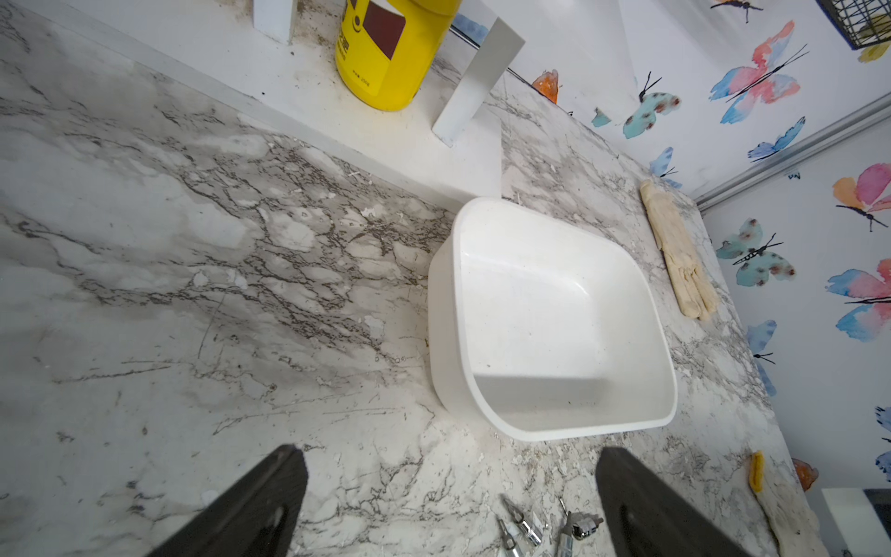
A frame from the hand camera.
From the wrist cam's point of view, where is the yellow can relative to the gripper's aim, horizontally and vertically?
4.2 cm left; 12.9 cm up.

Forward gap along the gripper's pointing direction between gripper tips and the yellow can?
21.2 cm.

